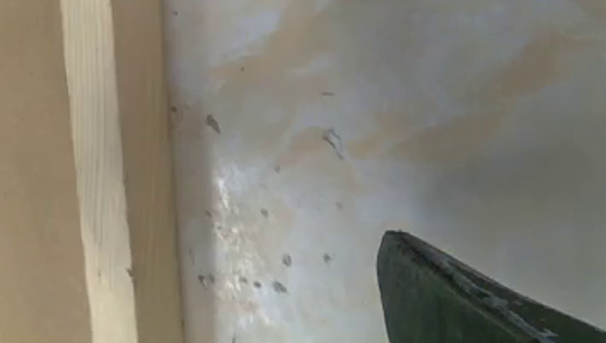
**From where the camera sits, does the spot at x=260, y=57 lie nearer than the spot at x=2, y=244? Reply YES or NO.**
YES

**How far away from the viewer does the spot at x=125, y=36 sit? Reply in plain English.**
The camera sees the spot at x=125, y=36 at a depth of 16.2 centimetres.

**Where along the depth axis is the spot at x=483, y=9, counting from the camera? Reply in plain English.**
Measured from the camera, the spot at x=483, y=9 is 14.5 centimetres away.

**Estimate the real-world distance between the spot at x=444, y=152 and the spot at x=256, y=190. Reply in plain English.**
The spot at x=256, y=190 lies at a distance from the spot at x=444, y=152 of about 4.4 centimetres.

